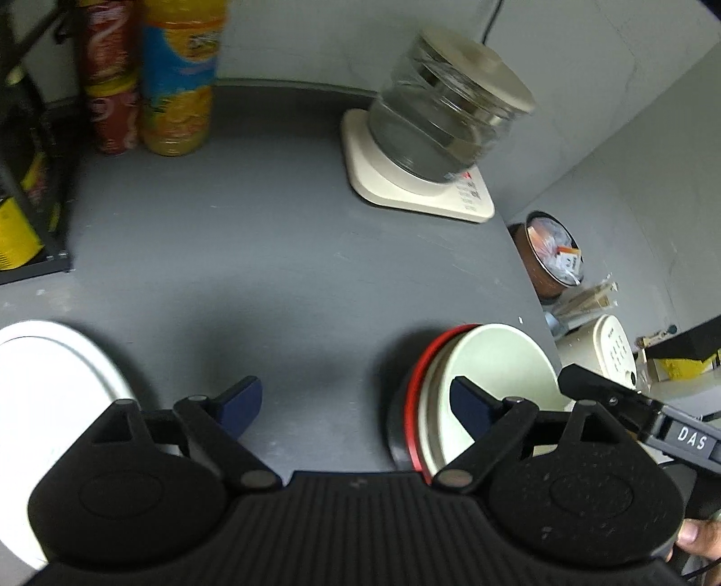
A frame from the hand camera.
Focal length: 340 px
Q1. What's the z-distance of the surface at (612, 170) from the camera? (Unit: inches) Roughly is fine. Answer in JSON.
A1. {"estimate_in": 27}

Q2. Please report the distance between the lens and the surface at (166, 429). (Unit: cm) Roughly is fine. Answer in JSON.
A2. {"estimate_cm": 8}

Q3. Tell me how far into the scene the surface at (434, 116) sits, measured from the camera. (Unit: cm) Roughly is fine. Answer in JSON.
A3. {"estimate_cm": 29}

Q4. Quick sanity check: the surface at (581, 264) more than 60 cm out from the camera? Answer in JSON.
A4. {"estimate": true}

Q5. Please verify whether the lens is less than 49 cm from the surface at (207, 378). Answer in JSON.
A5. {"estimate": true}

